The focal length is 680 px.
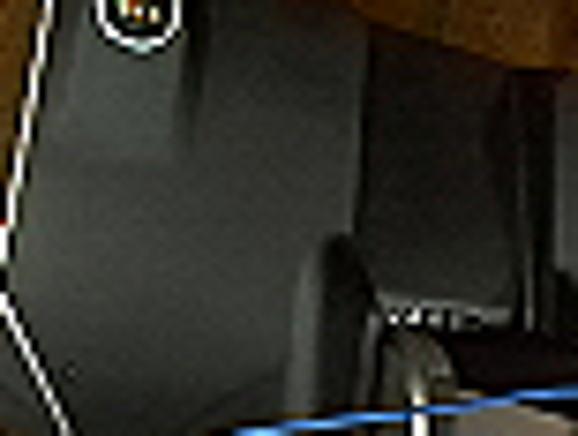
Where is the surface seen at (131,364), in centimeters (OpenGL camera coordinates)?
(-9.8, -9.2, -44.0)

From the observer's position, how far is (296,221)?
48.1cm

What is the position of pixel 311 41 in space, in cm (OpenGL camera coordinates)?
(1.7, 13.2, -50.5)

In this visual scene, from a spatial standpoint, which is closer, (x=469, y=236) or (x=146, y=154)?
(x=146, y=154)

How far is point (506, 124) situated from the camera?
0.615 meters

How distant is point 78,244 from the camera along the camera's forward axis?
0.440 meters

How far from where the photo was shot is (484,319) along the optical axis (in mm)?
568

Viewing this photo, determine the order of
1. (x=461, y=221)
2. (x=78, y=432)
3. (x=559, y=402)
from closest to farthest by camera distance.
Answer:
(x=559, y=402) < (x=78, y=432) < (x=461, y=221)

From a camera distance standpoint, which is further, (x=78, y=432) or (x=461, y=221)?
(x=461, y=221)

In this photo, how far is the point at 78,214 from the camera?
17.40 inches

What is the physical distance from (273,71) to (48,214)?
0.594 ft

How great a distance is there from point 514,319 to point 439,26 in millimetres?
454

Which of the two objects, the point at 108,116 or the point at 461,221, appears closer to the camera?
the point at 108,116

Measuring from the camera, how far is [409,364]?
16.20 inches

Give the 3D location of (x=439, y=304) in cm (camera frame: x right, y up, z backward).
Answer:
(12.3, -7.0, -54.9)

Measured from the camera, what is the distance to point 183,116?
0.468 meters

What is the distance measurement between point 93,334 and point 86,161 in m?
0.109

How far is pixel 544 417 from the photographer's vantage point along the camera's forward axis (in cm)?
34.4

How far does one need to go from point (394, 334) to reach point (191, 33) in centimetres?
24.6

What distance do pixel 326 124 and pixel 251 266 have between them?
12.0 centimetres

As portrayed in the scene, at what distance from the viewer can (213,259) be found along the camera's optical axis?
0.462 metres

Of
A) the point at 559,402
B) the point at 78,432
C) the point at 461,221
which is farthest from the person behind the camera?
the point at 461,221

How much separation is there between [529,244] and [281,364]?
0.850 feet
